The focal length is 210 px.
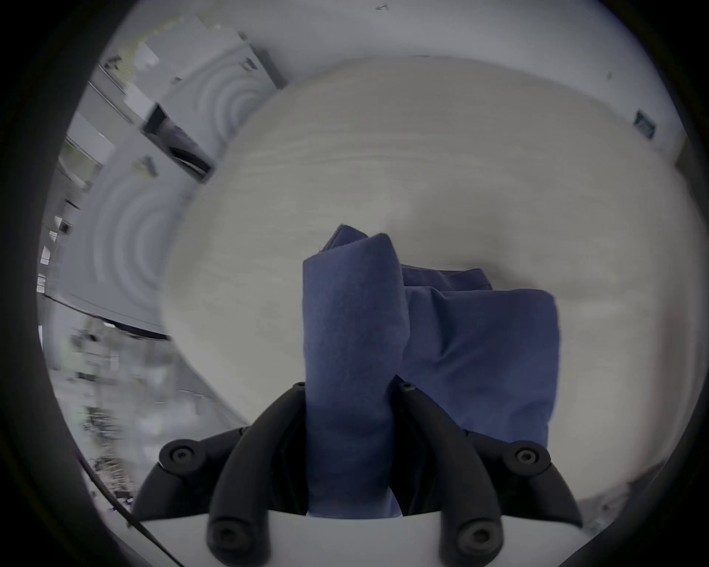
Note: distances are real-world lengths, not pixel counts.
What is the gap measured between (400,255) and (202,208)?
509 millimetres

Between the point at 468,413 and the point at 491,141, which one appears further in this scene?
the point at 491,141

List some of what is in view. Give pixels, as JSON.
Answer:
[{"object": "shirt", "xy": [352, 325]}]

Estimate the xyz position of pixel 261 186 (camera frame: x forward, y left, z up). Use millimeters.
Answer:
(334, 171, 179)

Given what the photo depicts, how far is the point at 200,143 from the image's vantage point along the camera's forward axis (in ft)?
1.65

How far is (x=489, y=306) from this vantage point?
15.1 cm

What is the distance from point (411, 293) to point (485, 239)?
0.350 ft

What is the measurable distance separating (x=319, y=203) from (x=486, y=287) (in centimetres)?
22.6

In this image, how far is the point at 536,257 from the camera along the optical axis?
0.16 meters

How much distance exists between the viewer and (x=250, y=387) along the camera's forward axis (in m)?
0.22

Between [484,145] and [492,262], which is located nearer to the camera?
[492,262]

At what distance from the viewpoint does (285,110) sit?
0.46 m

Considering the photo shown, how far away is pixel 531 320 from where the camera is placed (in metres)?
0.14

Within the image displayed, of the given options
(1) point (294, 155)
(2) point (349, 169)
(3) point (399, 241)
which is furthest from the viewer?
(1) point (294, 155)

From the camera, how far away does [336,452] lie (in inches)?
2.65

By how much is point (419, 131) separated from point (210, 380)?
0.51 metres

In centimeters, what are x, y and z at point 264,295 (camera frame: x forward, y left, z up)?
(25.3, 11.7, -1.5)

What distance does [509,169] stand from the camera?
0.20 meters
